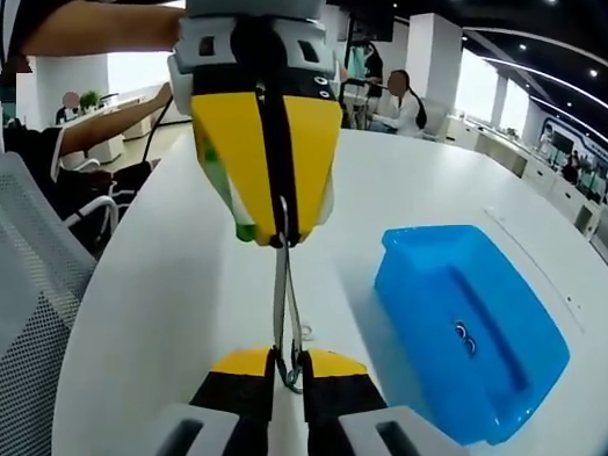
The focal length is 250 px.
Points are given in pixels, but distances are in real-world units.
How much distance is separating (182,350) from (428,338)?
0.527 feet

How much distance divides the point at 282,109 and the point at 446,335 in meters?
0.139

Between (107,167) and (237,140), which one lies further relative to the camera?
(107,167)

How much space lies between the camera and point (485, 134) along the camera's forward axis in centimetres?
220.4

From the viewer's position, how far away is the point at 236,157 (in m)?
0.066

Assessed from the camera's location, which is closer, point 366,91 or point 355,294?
point 355,294

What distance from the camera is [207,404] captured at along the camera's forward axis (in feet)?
0.188

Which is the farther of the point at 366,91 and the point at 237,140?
the point at 366,91

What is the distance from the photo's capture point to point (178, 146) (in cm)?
47.1

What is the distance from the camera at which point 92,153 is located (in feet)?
7.047

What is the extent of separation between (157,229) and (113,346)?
0.144m

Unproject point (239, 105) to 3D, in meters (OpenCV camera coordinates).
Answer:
(-0.020, -0.040, 0.070)

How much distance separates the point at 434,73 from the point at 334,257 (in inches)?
165.89

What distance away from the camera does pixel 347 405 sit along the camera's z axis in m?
0.062

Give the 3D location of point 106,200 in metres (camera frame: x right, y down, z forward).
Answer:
(-0.550, -0.087, 0.521)

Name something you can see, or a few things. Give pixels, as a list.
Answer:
- metal tweezers [286,292]

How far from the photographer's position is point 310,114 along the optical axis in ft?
0.253

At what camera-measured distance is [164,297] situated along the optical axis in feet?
0.550
